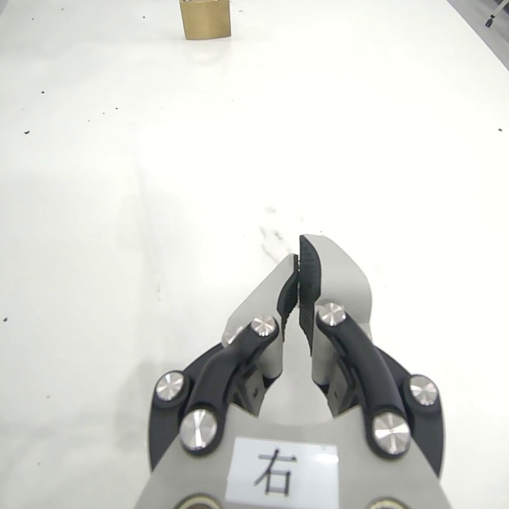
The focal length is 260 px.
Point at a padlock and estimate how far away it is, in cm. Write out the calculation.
Pixel: (206, 17)
Edge pixels: (180, 11), (229, 9)
Apparent size = √((229 − 180)² + (11 − 9)²) = 49 px
Real size ≈ 4.3 cm
Distance = focal length × real size / apparent size = 260 × 4.3 / 49 = 22.8 cm
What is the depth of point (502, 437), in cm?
13.4
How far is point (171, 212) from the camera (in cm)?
16.0
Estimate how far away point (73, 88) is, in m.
0.195
